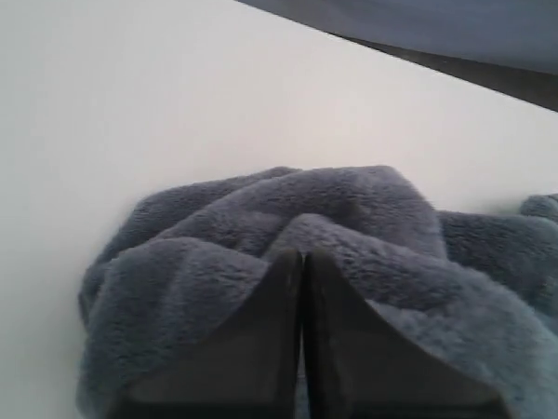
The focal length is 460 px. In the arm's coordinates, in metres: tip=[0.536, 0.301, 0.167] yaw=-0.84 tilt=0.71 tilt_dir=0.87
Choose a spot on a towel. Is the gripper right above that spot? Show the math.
Towel: pixel (490, 292)
Spot straight below the gripper: (327, 327)
Gap right in the image ≈ 0.057 m
Gap up in the image ≈ 0.007 m
Image right, in the arm's axes = (cos(yaw), sin(yaw)) = (cos(-0.84), sin(-0.84)) = (0.667, -0.745)
Image up, in the arm's axes = (-sin(yaw), cos(yaw)) = (0.745, 0.667)
Move = gap right * image right + gap up * image up = 0.057 * (0.667, -0.745) + 0.007 * (0.745, 0.667) = (0.043, -0.038) m
Goal = tip + move = (0.536, 0.301) + (0.043, -0.038) = (0.579, 0.263) m
Distance to move = sqrt(0.043^2 + (-0.038)^2) = 0.057 m
Lined up (within 0.02 m)? 0.057 >= 0.02, so no
